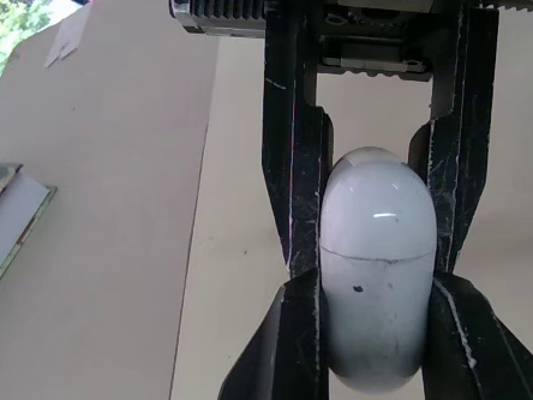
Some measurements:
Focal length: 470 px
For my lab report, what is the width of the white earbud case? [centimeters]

approximately 1.9 centimetres

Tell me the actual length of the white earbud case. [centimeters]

approximately 4.4 centimetres

